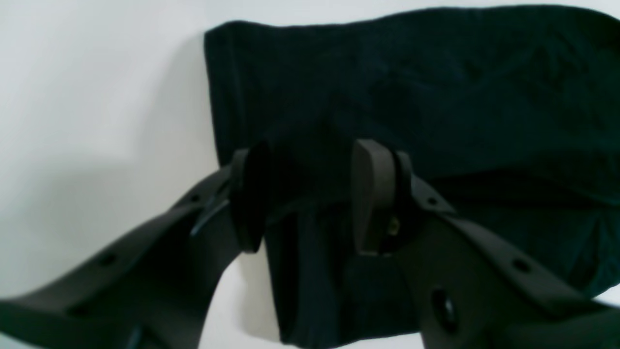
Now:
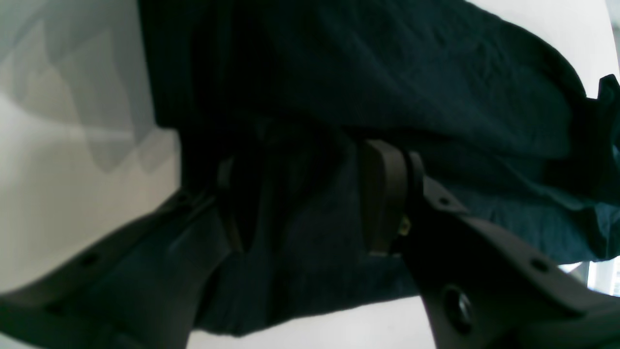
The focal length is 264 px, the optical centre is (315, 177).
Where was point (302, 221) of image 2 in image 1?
[357, 263]
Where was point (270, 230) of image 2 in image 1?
[332, 273]
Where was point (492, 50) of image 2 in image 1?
[560, 46]
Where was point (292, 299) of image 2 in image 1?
[357, 324]
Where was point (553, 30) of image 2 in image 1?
out of view
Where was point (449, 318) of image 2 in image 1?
on the gripper
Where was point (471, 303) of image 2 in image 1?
on the gripper
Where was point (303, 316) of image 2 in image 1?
[369, 338]
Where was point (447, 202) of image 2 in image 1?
on the gripper
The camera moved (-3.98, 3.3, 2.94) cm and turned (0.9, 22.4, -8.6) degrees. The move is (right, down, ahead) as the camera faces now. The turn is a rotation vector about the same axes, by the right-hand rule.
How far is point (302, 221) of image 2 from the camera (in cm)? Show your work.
Match in image 1: (357, 263)
Lens distortion: small
With the camera's turn undone = (357, 263) rotated by (-0.9, -22.4, 8.6) degrees = (238, 267)
Parallax in x = 238 − 302 = -64 px
Pixels from centre = 238 − 315 = -77 px
Depth = (focal length × move right − pixels from centre × move ahead) ÷ parallax = (264 × (-3.98) − (-77) × 2.94) ÷ (-64) = (-1050.72 − (-226.38)) ÷ (-64) = -824.34 ÷ (-64) = 12.9 cm
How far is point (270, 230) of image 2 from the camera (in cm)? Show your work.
Match in image 1: (332, 273)
Lens distortion: small
With the camera's turn undone = (332, 273) rotated by (-0.9, -22.4, 8.6) degrees = (209, 278)
Parallax in x = 209 − 270 = -61 px
Pixels from centre = 209 − 315 = -106 px
Depth = (focal length × move right − pixels from centre × move ahead) ÷ parallax = (264 × (-3.98) − (-106) × 2.94) ÷ (-61) = (-1050.72 − (-311.64)) ÷ (-61) = -739.08 ÷ (-61) = 12.1 cm
